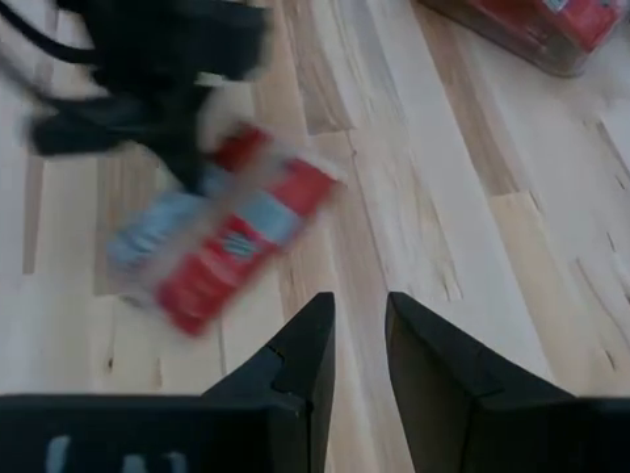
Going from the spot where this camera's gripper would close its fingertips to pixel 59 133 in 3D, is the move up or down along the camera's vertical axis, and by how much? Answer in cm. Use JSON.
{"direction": "up", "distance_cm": 7.3}

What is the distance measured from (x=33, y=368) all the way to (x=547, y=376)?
343mm

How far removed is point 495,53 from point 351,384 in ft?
1.095

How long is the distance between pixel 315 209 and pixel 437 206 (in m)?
0.096

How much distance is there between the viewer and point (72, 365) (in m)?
0.284

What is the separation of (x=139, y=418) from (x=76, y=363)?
298 mm

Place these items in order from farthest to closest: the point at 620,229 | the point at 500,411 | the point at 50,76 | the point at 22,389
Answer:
the point at 50,76 > the point at 620,229 > the point at 22,389 > the point at 500,411

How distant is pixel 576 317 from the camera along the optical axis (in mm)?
299

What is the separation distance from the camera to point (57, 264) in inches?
12.36

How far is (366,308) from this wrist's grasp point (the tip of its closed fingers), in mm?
197

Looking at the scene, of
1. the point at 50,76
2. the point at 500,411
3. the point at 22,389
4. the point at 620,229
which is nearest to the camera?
the point at 500,411

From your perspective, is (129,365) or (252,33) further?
(129,365)

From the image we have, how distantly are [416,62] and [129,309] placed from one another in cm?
32.5

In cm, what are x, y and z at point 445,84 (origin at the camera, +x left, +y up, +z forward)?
(-11.9, 13.8, 38.7)

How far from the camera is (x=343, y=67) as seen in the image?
395 millimetres

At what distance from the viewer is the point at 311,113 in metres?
0.372

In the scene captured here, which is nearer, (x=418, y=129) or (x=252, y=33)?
(x=252, y=33)

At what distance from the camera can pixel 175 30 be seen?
222mm

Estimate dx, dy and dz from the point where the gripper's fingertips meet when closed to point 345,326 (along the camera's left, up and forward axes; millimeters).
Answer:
(-9, -43, 187)

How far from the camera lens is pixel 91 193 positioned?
1.112ft

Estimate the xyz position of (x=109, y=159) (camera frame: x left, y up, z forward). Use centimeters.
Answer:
(16.8, 6.3, 35.2)

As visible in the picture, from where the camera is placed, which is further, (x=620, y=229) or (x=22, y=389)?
(x=620, y=229)

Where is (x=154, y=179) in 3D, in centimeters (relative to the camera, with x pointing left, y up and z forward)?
(12.9, 4.6, 34.4)

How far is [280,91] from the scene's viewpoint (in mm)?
383

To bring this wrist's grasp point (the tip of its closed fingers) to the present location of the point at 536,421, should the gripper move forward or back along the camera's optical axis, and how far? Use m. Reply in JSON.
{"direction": "back", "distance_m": 0.062}

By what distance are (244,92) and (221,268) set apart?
0.170 m

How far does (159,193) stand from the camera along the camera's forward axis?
1.113ft
